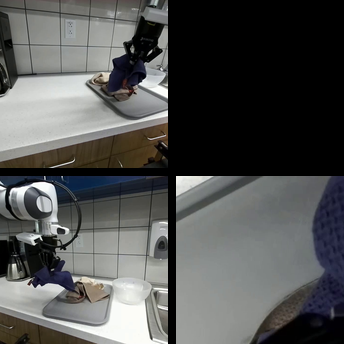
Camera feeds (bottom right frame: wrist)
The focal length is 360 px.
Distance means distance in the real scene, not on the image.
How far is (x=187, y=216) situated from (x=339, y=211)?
0.686 feet

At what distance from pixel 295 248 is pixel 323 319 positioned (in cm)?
22.4

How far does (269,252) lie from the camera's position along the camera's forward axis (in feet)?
1.125

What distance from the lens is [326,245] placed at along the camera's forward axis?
14.6cm

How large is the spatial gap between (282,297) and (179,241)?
0.366ft

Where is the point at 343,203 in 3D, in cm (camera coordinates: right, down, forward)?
(3.4, -2.4, 14.5)

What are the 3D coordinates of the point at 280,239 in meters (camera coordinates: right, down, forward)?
(0.019, -0.020, 0.338)

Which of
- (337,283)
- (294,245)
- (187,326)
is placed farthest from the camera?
(187,326)

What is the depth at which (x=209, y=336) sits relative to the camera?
1.247ft

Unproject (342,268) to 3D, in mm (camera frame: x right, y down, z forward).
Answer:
(32, 3, 138)

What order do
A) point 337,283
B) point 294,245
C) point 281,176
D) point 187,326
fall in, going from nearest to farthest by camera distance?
1. point 337,283
2. point 281,176
3. point 294,245
4. point 187,326

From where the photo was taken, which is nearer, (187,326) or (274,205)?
(274,205)

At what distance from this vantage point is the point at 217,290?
35.9 cm

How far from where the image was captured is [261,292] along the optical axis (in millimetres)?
360

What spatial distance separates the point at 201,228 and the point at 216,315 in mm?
91

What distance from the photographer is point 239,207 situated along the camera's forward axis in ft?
1.071

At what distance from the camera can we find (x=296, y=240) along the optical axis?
0.338m

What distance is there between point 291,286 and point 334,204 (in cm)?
21.3

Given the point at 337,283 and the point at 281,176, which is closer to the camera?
the point at 337,283

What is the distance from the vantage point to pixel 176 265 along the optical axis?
1.145 feet

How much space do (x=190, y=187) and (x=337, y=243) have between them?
20.9 cm

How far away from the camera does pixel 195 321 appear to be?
37.3 centimetres
